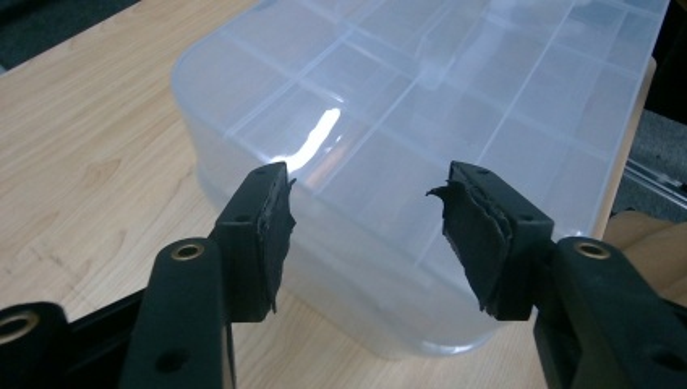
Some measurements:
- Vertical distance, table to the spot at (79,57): 0 mm.
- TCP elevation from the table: 199 mm.
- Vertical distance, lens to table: 290 mm.
